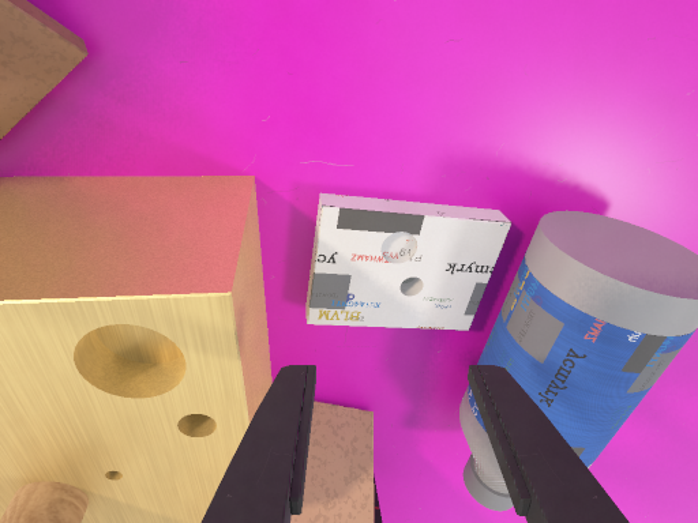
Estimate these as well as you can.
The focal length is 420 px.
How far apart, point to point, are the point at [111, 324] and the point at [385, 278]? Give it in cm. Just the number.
10
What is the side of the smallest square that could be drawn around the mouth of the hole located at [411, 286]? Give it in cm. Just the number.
1
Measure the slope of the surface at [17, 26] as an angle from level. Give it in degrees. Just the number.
38
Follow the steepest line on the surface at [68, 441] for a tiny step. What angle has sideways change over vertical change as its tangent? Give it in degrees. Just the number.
90
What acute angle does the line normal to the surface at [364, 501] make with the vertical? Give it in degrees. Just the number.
69
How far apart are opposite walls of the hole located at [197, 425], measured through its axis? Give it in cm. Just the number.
1
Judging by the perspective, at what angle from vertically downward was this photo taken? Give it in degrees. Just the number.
33
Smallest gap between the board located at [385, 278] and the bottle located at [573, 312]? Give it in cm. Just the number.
1
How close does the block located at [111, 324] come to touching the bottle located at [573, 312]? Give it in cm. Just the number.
9
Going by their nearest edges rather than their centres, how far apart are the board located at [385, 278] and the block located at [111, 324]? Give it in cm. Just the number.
2
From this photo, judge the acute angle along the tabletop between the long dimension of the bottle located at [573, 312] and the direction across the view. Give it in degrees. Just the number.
81
